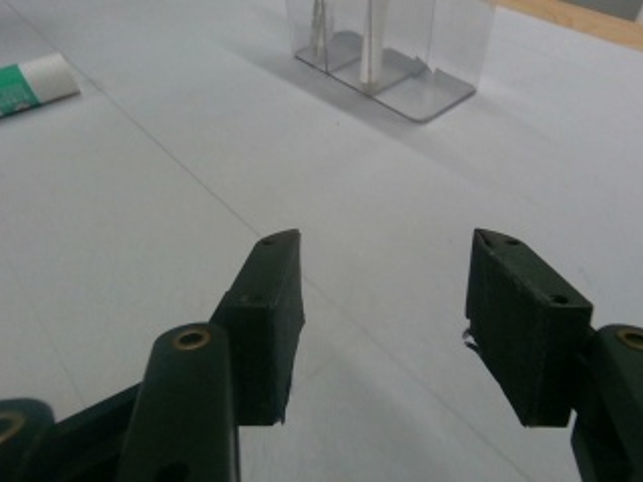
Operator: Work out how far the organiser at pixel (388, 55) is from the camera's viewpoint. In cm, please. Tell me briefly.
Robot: Around 24.1 centimetres.
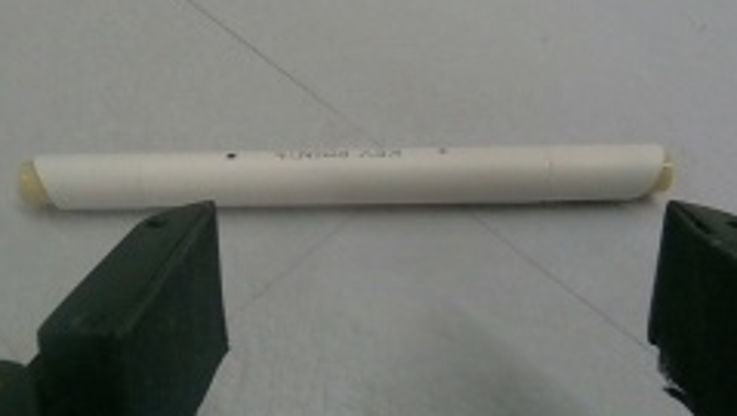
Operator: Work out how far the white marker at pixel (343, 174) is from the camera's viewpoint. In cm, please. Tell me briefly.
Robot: Around 15.1 centimetres.
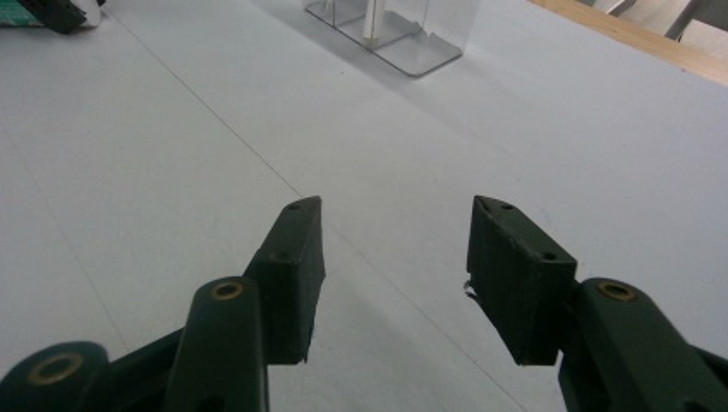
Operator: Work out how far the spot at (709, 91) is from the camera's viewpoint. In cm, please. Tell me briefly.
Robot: Around 27.0 centimetres.
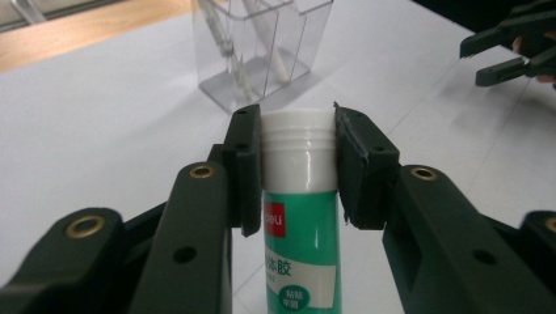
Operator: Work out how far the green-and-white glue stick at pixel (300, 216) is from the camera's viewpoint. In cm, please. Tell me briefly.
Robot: Around 9.6 centimetres.
